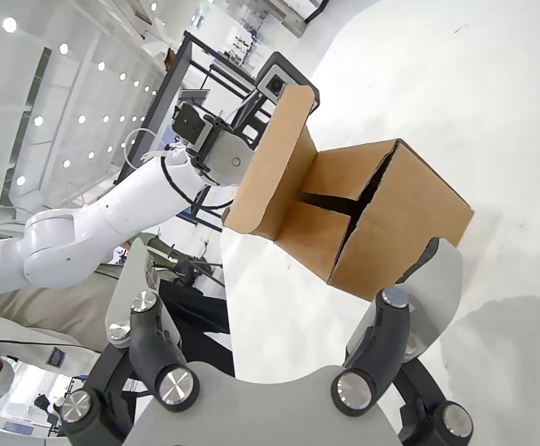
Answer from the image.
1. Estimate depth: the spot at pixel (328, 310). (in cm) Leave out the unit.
22.1
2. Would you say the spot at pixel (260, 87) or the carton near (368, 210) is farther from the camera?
spot at pixel (260, 87)
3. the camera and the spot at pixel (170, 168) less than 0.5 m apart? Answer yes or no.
Yes.
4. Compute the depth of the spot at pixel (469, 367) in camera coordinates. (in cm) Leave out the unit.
11.6
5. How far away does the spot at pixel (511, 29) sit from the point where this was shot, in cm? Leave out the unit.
16.5
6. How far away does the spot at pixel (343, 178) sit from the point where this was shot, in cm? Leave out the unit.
14.7
